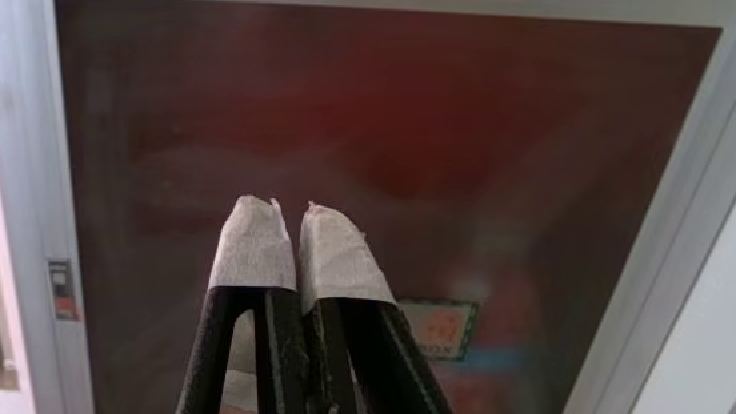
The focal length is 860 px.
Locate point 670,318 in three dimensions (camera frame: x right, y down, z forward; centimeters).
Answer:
(29.6, 11.4, 92.0)

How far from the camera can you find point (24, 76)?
74.2 centimetres

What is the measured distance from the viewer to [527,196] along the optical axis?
84.7cm

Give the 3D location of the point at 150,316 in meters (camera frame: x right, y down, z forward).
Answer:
(-0.238, 0.119, 0.916)

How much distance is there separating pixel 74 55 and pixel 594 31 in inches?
17.17

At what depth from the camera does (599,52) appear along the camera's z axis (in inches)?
30.21

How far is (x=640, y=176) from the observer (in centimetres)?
84.0

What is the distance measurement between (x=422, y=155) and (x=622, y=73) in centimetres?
17.8

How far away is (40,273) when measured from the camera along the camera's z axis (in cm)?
87.0

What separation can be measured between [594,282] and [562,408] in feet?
0.600

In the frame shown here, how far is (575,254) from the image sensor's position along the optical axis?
0.891m

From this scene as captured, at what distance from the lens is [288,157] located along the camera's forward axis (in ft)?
2.655

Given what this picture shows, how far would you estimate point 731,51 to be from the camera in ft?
2.511

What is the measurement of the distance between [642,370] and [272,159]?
459 millimetres

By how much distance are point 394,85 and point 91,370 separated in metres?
0.485

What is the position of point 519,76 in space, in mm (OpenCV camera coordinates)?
(124, -110, 776)

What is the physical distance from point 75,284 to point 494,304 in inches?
17.28

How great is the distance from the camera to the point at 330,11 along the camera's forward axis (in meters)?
0.730
